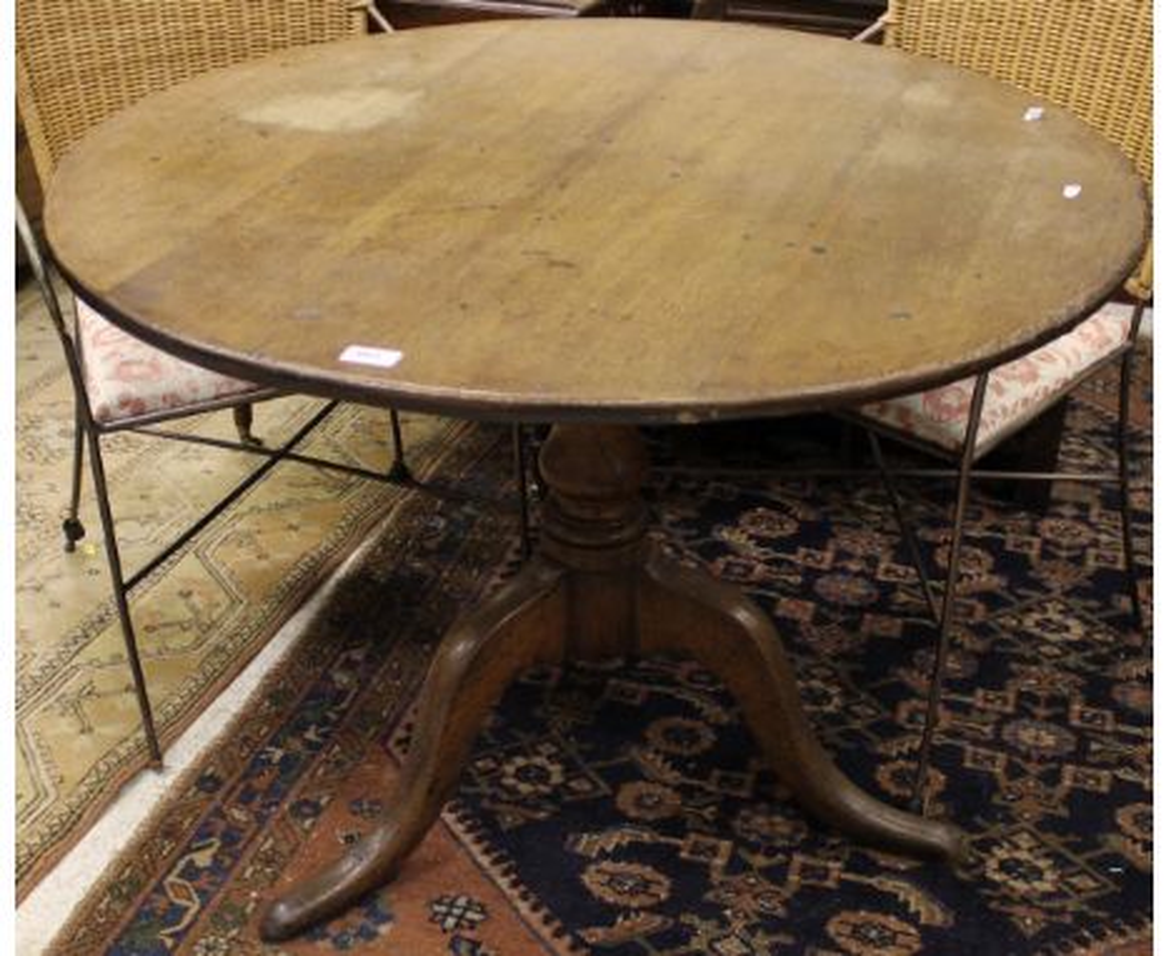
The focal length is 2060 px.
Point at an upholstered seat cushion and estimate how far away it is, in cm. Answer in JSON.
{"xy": [1007, 386], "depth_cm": 216.5}
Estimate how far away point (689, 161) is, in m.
2.008
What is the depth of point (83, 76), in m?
2.372
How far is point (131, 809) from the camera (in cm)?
218.1
